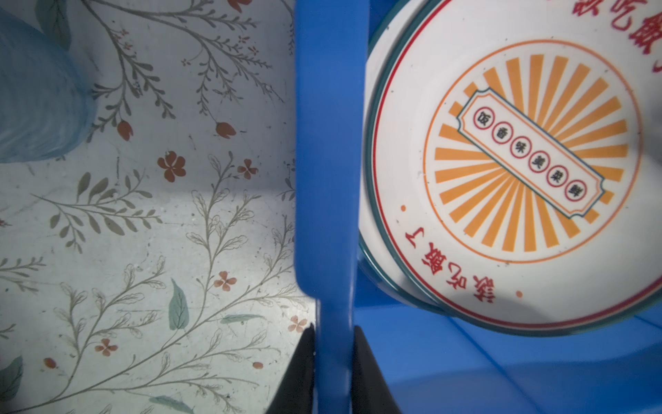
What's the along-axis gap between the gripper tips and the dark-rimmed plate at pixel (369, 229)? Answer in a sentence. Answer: That'd be 5.6 cm.
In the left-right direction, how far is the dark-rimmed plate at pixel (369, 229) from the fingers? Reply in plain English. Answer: 2.4 cm right to line up with the dark-rimmed plate at pixel (369, 229).
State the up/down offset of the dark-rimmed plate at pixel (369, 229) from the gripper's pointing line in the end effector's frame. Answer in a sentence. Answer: Go 1.5 cm up.
